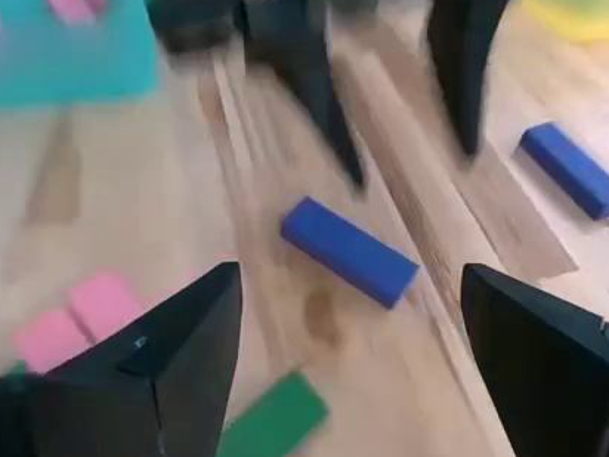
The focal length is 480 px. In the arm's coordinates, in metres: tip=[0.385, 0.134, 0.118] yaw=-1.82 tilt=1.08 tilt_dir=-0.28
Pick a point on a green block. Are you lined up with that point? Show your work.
Green block: at (277, 422)
Going straight down, the gripper lands at: (333, 437)
Gap right in the picture ~ -0.023 m
Gap up in the picture ~ 0.002 m
Picture right, in the arm's axes = (cos(yaw), sin(yaw)) = (cos(-1.82), sin(-1.82)) = (-0.247, -0.969)
Picture up, in the arm's axes = (-sin(yaw), cos(yaw)) = (0.969, -0.247)
Move = gap right * picture right + gap up * picture up = -0.023 * (-0.247, -0.969) + 0.002 * (0.969, -0.247) = (0.008, 0.022) m
New position = tip + move = (0.385, 0.134) + (0.008, 0.022) = (0.393, 0.156) m
Distance to move = sqrt(0.008**2 + 0.022**2) = 0.023 m
Lined up (within 0.02 m)? 0.023 >= 0.02, so no
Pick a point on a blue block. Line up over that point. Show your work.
Blue block: at (365, 263)
Going straight down, the gripper lands at: (333, 437)
Gap right in the picture ~ 0.018 m
Gap up in the picture ~ 0.080 m
Picture right, in the arm's axes = (cos(yaw), sin(yaw)) = (cos(-1.82), sin(-1.82)) = (-0.247, -0.969)
Picture up, in the arm's axes = (-sin(yaw), cos(yaw)) = (0.969, -0.247)
Move = gap right * picture right + gap up * picture up = 0.018 * (-0.247, -0.969) + 0.080 * (0.969, -0.247) = (0.073, -0.037) m
New position = tip + move = (0.385, 0.134) + (0.073, -0.037) = (0.458, 0.097) m
Distance to move = sqrt(0.073**2 + (-0.037)**2) = 0.082 m
Lined up to begin with (within 0.02 m)? 0.082 >= 0.02, so no
